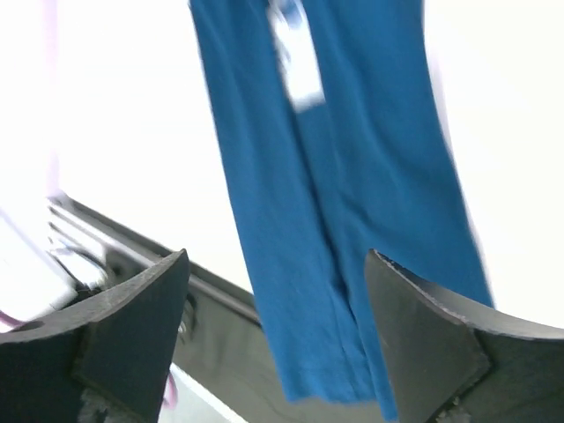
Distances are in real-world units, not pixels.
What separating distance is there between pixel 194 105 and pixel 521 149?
1.017 feet

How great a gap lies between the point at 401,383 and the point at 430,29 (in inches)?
9.04

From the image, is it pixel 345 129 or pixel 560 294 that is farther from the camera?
pixel 345 129

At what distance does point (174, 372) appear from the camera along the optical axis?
1.473 ft

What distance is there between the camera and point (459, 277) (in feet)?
0.779

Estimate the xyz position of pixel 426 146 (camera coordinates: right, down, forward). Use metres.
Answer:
(0.103, -0.047, 0.243)

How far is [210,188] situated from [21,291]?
20.2 cm

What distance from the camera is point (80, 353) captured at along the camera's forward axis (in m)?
0.069

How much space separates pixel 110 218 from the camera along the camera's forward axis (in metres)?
0.515

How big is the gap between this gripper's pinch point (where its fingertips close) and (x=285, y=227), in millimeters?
171

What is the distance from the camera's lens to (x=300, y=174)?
303 mm

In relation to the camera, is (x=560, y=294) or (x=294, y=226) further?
(x=294, y=226)

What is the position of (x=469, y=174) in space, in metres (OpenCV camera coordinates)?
(0.127, -0.025, 0.230)

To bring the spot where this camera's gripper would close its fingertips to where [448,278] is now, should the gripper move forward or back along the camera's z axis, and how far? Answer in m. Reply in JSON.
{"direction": "forward", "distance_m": 0.093}

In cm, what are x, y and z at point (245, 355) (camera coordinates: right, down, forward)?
(-3.8, 15.5, 37.1)

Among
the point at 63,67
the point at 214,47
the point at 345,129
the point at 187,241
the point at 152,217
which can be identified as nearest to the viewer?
the point at 345,129

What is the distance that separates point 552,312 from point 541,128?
0.373 feet

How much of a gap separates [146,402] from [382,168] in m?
0.218

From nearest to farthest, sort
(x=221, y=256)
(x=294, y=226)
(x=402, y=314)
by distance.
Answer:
(x=402, y=314), (x=294, y=226), (x=221, y=256)

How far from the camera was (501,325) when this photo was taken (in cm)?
7.1

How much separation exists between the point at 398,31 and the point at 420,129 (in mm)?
72

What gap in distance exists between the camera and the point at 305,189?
30.2 centimetres

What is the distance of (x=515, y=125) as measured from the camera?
0.698ft

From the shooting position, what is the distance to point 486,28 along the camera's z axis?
0.707 feet

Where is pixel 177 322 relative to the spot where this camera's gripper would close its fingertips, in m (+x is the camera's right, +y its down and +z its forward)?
(-0.038, 0.022, -0.015)

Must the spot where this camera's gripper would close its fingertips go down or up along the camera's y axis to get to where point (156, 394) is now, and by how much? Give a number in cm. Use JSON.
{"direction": "down", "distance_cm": 3.8}

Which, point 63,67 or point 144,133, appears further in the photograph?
point 63,67
